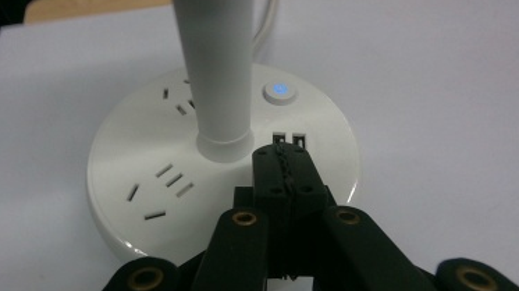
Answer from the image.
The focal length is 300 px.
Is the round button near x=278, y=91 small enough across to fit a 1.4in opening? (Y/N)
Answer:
Y
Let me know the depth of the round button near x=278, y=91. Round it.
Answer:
6in
